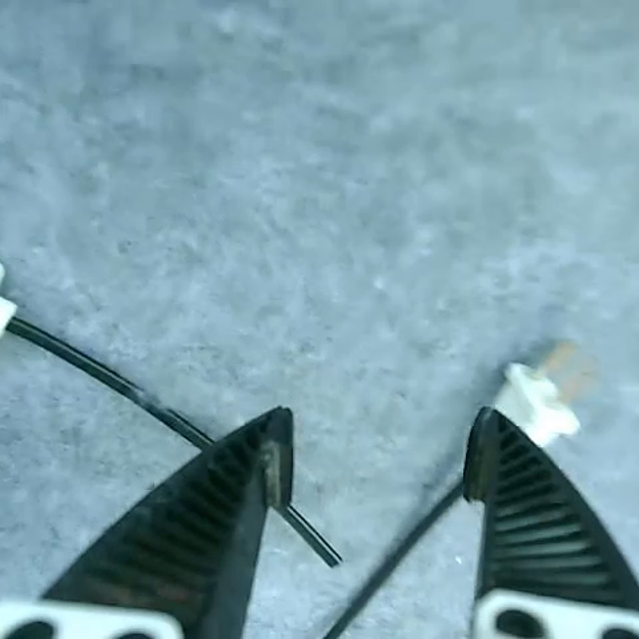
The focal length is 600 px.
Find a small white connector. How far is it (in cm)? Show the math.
Pixel: (530, 398)
Endpoints: (534, 369), (562, 434)
Size in the image = sqrt((562 - 534)^2 + (434 - 369)^2) = 71 px
Physical size ≈ 2.0 cm
Distance from the camera = focal length * physical size / size in the image = 600 * 2.0 / 71 = 16.9 cm
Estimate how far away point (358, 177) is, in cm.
15.1
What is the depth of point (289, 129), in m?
0.14
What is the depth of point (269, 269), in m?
0.16
